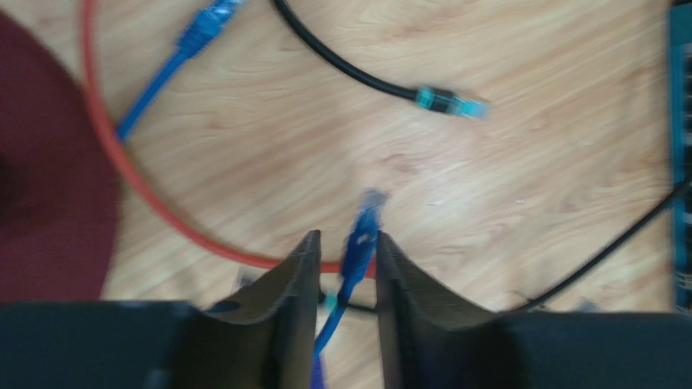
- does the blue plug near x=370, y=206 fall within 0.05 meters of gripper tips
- Nope
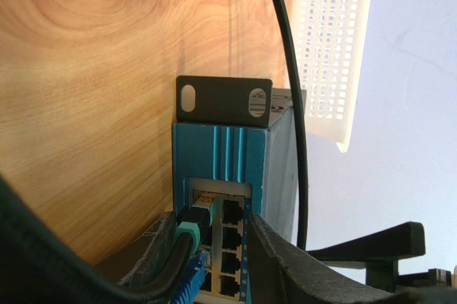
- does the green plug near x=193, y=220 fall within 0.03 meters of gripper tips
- Yep
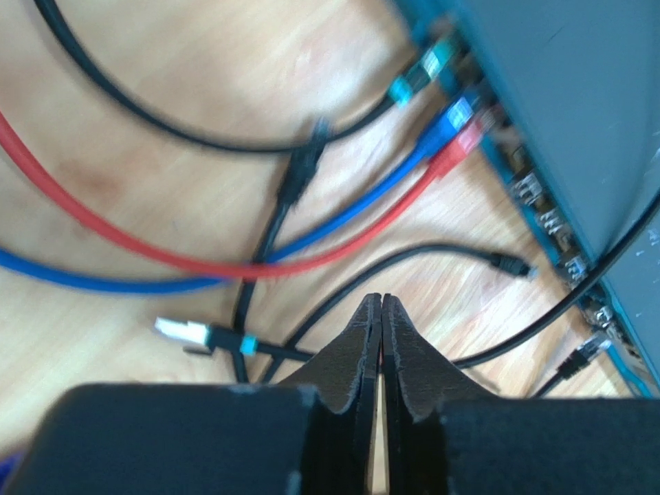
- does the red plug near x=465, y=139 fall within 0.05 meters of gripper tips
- Nope
